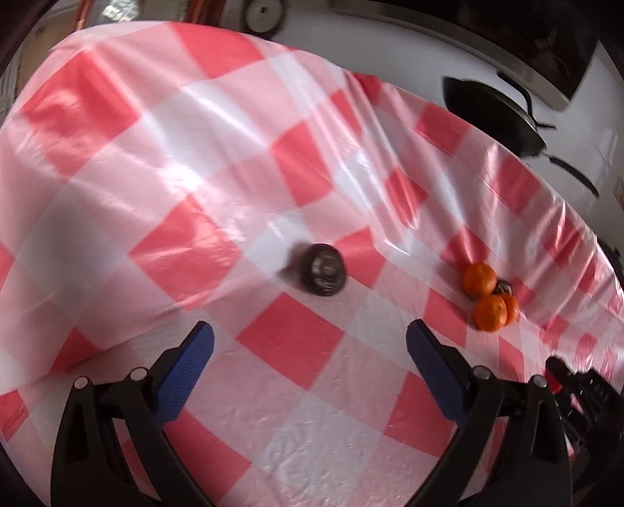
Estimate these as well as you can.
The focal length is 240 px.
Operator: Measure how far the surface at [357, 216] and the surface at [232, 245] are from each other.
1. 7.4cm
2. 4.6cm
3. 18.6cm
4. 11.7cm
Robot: 4.
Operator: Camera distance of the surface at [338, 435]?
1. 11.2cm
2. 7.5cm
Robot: 1.
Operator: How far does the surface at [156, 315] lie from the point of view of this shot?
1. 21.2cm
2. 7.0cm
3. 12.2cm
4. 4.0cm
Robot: 3.
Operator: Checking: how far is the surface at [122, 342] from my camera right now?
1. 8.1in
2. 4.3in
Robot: 2.
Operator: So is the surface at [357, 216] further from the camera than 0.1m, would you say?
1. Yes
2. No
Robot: 1.
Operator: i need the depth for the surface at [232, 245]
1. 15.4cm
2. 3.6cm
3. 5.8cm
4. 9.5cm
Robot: 1.
